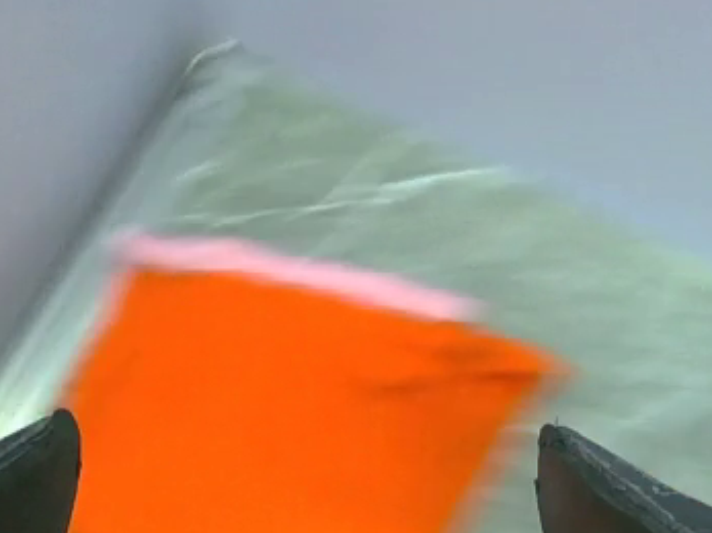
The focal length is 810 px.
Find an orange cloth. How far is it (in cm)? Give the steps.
Pixel: (292, 439)
Edges: (77, 378), (456, 510)
Apparent size = √((456 - 77)² + (510 - 378)²) = 401 px
True size ≈ 22.8 cm
Distance from the camera = focal length × true size / apparent size = 810 × 22.8 / 401 = 46.1 cm
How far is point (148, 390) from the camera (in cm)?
45.9
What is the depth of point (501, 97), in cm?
49.8
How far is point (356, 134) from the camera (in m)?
0.564
